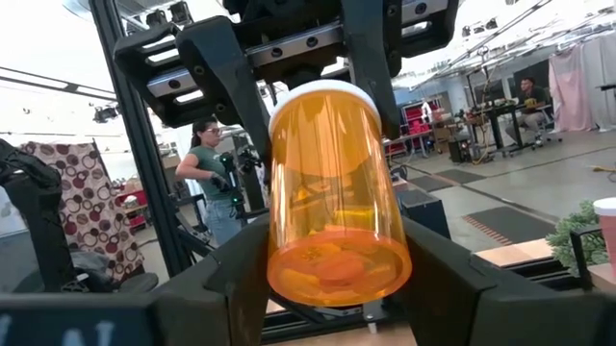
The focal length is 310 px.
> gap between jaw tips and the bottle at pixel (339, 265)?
Straight-line range from the fingertips to the bottle at pixel (339, 265): 29 millimeters.
